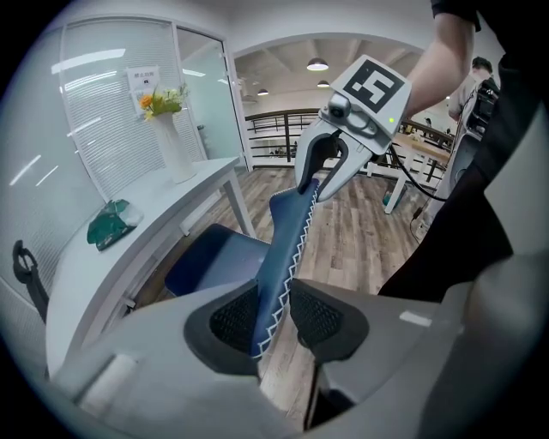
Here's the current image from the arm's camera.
What's the camera depth reading for pixel (304, 174) in inches? Tell me briefly. -> It's roughly 7.1 inches from the lens.
distance from camera to pixel (335, 225) in inches? Tell me briefly. -> Its depth is about 45.4 inches.
Determine whether pixel (275, 308) is located at a distance greater than 2 inches from the camera. -> Yes.
Depth estimate for pixel (355, 267), please. (Unit: inches) Tell me briefly. -> 32.8 inches from the camera.
Kindly provide the distance between pixel (388, 239) and pixel (275, 308). (Unit: inches) Tell me briefly. -> Close to 53.4 inches.
Does pixel (366, 137) sit beyond the 2.2 inches mark from the camera? -> Yes.
